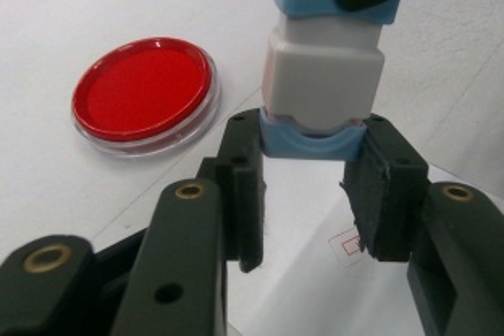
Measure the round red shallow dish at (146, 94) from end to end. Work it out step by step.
Real size ~ 7.7 cm
Opposite edges: (73, 95), (217, 95)
Apparent size = 217 - 73 = 144 px
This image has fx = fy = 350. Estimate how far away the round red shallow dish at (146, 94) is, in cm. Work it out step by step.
Depth = focal length * real size / apparent size = 350 * 7.7 / 144 = 18.7 cm
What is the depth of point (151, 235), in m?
0.064
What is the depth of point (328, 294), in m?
0.133
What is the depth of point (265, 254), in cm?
14.4
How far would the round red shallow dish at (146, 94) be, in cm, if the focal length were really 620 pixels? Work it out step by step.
Depth = focal length * real size / apparent size = 620 * 7.7 / 144 = 33.2 cm
